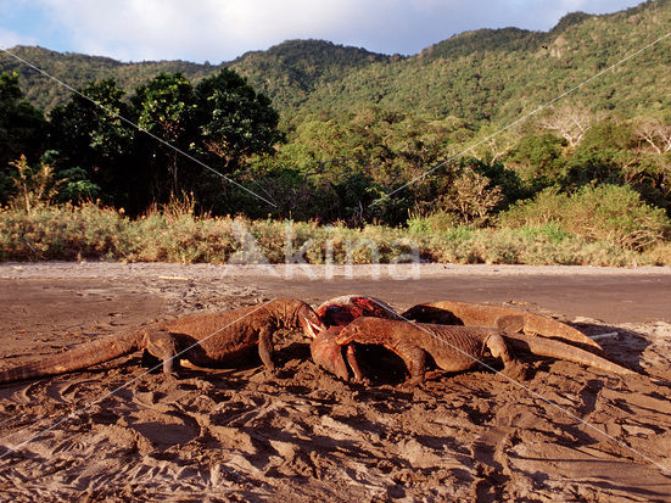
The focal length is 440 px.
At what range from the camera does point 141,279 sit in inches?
280

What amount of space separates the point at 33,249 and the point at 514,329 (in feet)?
27.5

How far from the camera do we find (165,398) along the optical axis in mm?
2678

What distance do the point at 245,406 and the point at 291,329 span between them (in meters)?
1.01

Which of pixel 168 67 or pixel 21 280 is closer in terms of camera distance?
pixel 21 280

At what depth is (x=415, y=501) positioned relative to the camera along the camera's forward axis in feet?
5.83

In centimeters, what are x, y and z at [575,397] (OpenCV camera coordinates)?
(160, 98, 300)

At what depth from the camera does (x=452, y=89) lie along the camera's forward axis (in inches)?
2706

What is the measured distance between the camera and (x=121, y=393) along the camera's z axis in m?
2.75

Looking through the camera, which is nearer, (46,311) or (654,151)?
(46,311)

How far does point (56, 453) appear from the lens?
2.00 meters

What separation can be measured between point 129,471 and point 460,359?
7.52ft

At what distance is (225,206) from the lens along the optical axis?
674 inches

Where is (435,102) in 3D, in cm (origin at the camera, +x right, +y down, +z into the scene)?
(1442, -2154, 6451)

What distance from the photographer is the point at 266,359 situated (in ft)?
10.6

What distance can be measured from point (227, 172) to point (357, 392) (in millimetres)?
15791

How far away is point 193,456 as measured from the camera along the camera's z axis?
6.65ft

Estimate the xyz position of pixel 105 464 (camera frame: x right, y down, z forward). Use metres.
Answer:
(-1.02, 0.94, 1.93)

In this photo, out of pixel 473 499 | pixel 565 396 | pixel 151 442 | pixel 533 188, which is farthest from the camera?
pixel 533 188

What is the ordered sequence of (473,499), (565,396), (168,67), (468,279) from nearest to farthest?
1. (473,499)
2. (565,396)
3. (468,279)
4. (168,67)

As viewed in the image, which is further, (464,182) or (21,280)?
(464,182)

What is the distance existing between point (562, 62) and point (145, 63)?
63.4m

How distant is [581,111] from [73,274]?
145 ft
